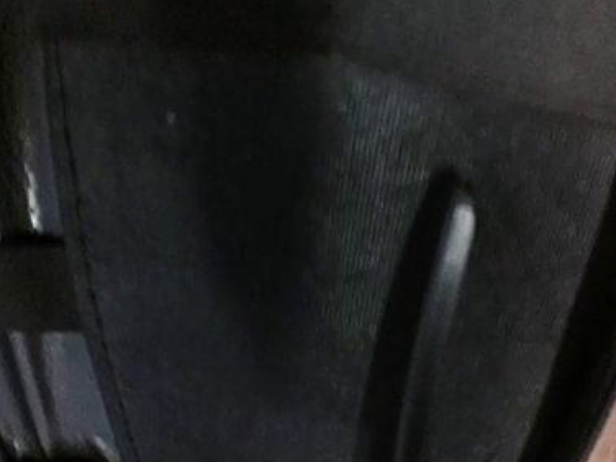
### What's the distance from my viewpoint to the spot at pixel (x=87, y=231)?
It's 7.6 centimetres away.

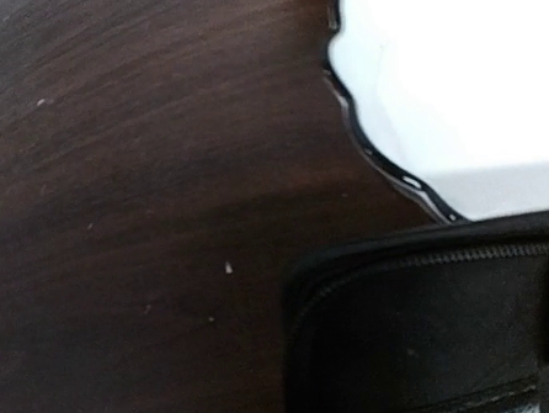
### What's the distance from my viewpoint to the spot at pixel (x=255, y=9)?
It's 20.0 centimetres away.

